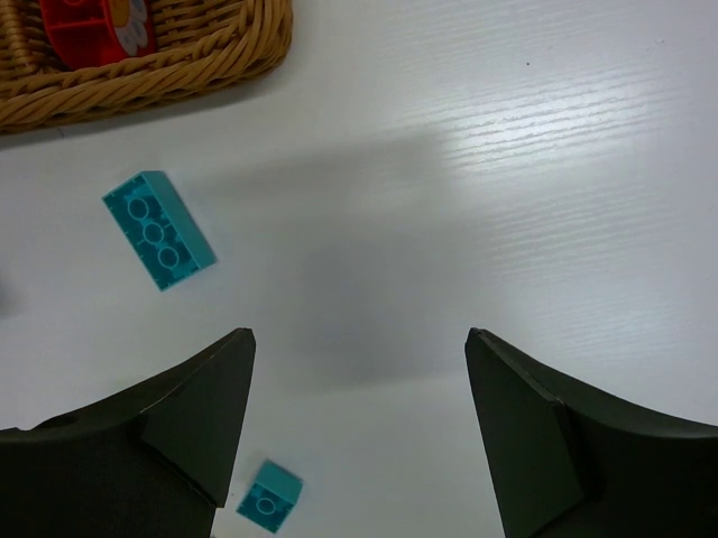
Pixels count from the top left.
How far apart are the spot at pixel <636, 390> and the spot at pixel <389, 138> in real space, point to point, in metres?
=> It comes to 0.208 m.
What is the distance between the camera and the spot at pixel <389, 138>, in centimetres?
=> Close to 24.3 cm.
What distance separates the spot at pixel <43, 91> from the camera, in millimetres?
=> The depth is 199 mm.
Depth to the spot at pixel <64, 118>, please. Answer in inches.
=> The camera is 9.3 in from the spot at pixel <64, 118>.
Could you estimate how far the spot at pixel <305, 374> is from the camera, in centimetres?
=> Estimated at 28.5 cm.
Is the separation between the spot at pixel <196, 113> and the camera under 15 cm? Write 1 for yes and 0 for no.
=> 0
